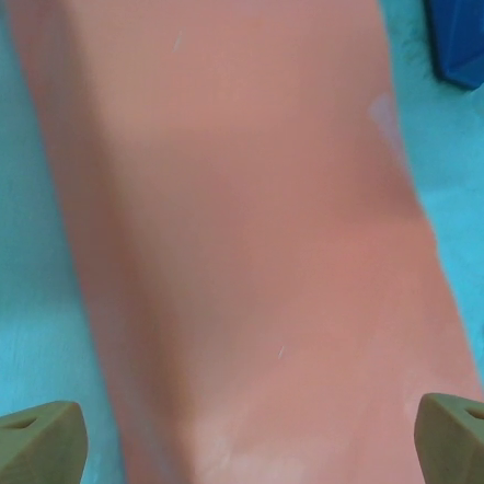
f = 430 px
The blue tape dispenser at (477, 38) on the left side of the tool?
no
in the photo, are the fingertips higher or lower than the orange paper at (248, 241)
The fingertips are lower in the photo.
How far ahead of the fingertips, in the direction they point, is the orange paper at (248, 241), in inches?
That'd be 2.8in.
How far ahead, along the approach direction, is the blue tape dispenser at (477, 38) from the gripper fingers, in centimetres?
32.5cm from the fingertips.
